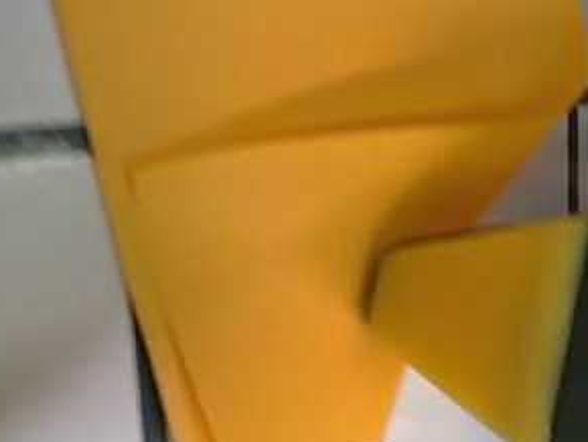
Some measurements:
> What's the 3D distance the spot at pixel (262, 201) to the spot at pixel (424, 191)? Reply in plain English.
34 mm or so.
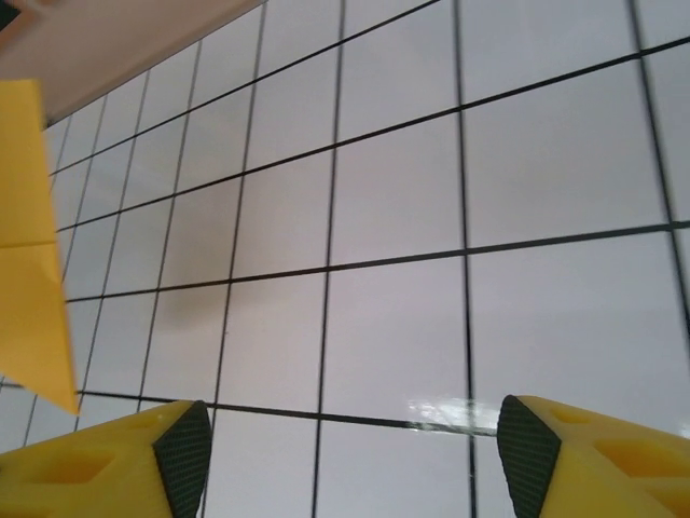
> What's the 3D distance the spot at pixel (509, 68) to the spot at pixel (386, 17)? Reply in plain English.
124 mm or so.
